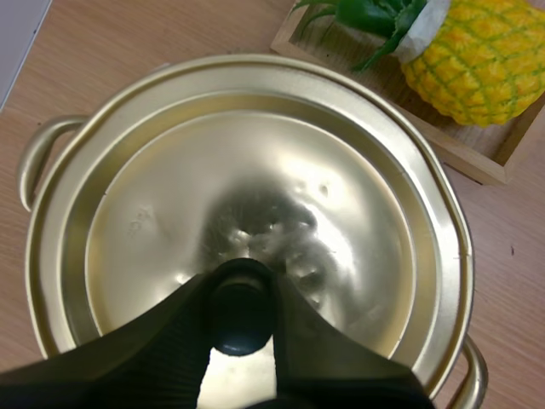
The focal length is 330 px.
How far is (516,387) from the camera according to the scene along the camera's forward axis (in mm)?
224

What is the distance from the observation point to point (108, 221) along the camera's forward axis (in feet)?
0.45

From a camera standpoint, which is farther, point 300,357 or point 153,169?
point 153,169

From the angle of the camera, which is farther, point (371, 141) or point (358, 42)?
point (358, 42)

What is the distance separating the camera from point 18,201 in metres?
0.23

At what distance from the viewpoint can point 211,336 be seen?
4.30 inches

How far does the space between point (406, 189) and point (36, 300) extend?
0.493ft

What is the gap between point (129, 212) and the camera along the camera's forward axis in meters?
0.14

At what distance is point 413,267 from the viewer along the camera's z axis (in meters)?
0.13

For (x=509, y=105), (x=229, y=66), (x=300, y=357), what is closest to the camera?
(x=300, y=357)

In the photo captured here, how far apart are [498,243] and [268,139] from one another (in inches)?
7.09

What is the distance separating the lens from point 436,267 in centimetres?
12.7

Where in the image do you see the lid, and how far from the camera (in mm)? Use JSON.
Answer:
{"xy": [256, 196], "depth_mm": 136}

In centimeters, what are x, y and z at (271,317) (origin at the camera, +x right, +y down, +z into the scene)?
(-0.2, 3.7, 10.6)

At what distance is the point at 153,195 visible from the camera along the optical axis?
0.445 ft

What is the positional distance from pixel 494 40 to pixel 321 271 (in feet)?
0.42

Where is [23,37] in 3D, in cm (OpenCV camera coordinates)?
(-16.5, -10.5, 21.4)

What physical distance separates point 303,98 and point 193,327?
0.282ft
